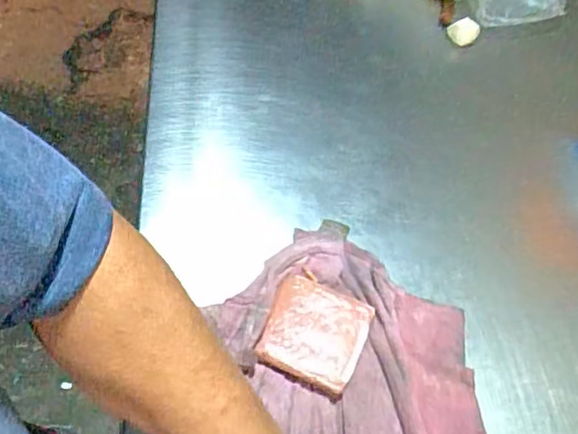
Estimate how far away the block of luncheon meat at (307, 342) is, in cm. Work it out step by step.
Edge pixels: (269, 310), (360, 355)
True size ≈ 10.7 cm
Size in the image = √((360 − 269)² + (355 − 310)²) = 102 px
Focal length ≈ 570 px
Depth = focal length × true size / size in the image = 570 × 10.7 / 102 = 59.8 cm
